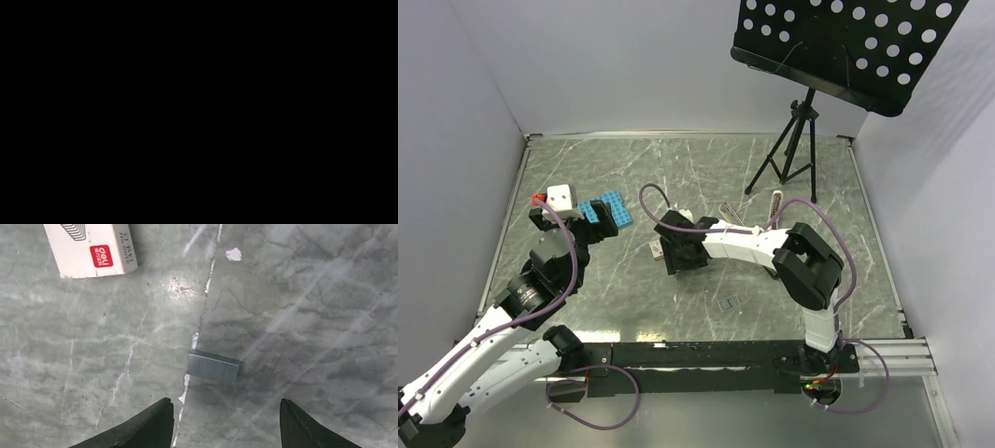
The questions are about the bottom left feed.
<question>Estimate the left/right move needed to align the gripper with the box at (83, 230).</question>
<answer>Left 55mm</answer>
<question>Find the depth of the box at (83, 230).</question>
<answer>117mm</answer>
